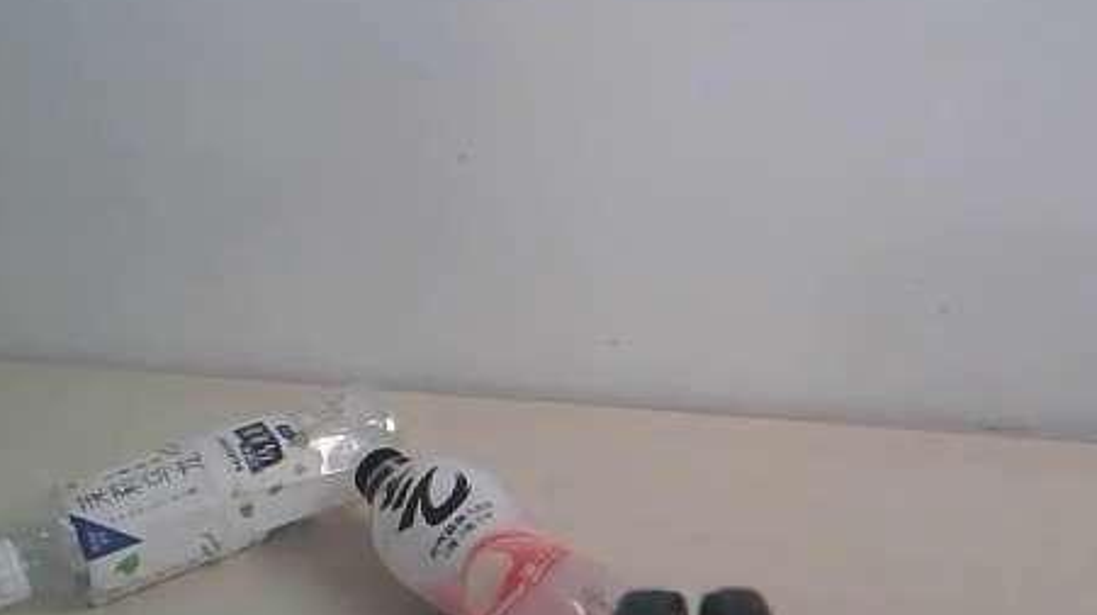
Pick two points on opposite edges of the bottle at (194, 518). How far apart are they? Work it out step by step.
Physical size: about 6.4 cm
Endpoints: (167, 445), (211, 561)
Size in the image = sqrt((211 - 167)^2 + (561 - 445)^2) = 124 px
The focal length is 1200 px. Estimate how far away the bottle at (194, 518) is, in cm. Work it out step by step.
Depth = focal length * physical size / size in the image = 1200 * 6.4 / 124 = 61.9 cm
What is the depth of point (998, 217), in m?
0.72
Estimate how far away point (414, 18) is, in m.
0.69
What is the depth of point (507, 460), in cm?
74.0
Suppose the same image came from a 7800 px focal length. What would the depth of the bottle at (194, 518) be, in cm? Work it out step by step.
Depth = focal length * physical size / size in the image = 7800 * 6.4 / 124 = 402.6 cm
